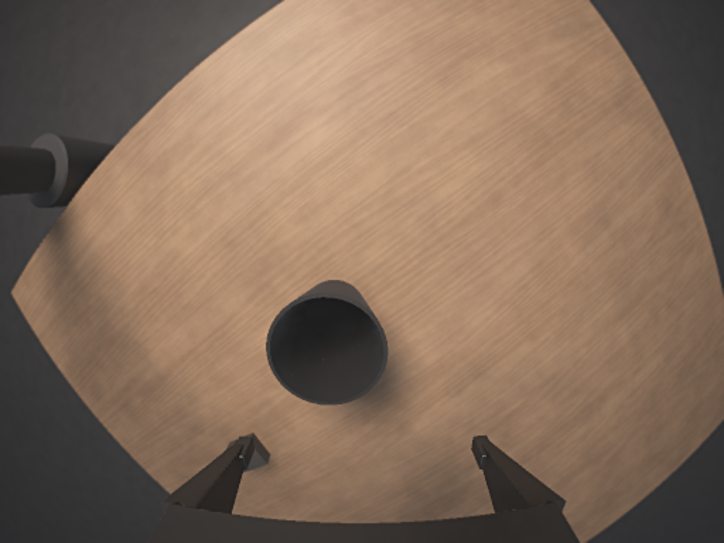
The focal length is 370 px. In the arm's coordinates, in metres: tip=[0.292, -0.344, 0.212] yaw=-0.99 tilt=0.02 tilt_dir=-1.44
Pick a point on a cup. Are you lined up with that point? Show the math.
Cup: at (327, 345)
Spot straight below the gripper: (359, 313)
Error right in the image: about -0.032 m
Error up in the image: about -0.028 m
Image right, in the arm's axes = (cos(yaw), sin(yaw)) = (cos(-0.99), sin(-0.99)) = (0.549, -0.836)
Image up, in the arm's axes = (-sin(yaw), cos(yaw)) = (0.836, 0.549)
Move = error right * image right + error up * image up = -0.032 * (0.549, -0.836) + (-0.028) * (0.836, 0.549) = (-0.041, 0.011) m
Goal = tip + move = (0.292, -0.344) + (-0.041, 0.011) = (0.251, -0.333) m
Distance to move = sqrt((-0.041)^2 + 0.011^2) = 0.042 m
Lined up (within 0.02 m)? 0.042 >= 0.02, so no
